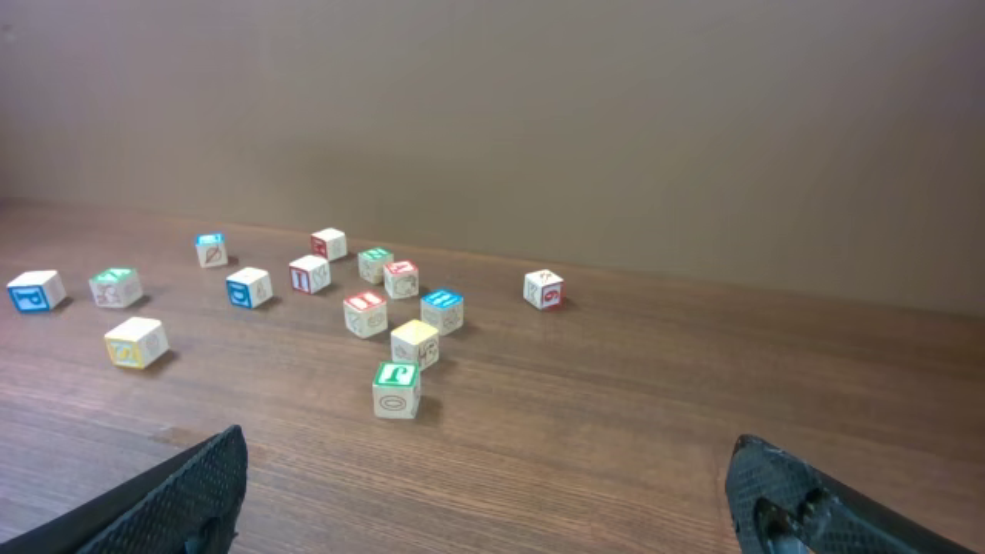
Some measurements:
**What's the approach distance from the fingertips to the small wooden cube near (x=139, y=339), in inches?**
Moving straight along its axis, the tool tip reaches the level of the small wooden cube near (x=139, y=339) after 10.6 inches.

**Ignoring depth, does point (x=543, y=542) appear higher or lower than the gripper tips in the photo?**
In the photo, point (x=543, y=542) appears lower than the gripper tips.

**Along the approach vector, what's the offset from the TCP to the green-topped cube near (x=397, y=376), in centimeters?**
The gripper's remaining advance to be level with the green-topped cube near (x=397, y=376) is 22.8 centimeters.

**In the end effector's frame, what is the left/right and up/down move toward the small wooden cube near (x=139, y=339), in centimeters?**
Aligning the claw with the small wooden cube near (x=139, y=339) in the tool frame takes 28.5 centimeters left and 14.3 centimeters down.

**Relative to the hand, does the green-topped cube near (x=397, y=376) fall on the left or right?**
With the gripper as reference, the green-topped cube near (x=397, y=376) sits to the left.

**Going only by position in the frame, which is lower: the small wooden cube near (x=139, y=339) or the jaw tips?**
In the frame, the jaw tips appear lower than the small wooden cube near (x=139, y=339).

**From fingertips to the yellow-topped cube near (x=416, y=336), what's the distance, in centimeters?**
The yellow-topped cube near (x=416, y=336) sits 32.8 centimeters from the gripper's fingertips.

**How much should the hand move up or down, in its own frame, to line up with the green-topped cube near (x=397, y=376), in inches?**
The up/down move of the end effector in its own frame that lines it up with the green-topped cube near (x=397, y=376) is 5.8 inches down.

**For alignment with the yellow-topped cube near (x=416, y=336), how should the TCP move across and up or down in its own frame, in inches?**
To line the gripper up with the yellow-topped cube near (x=416, y=336) in its own frame, it should move 2.4 inches left and 5.8 inches down.

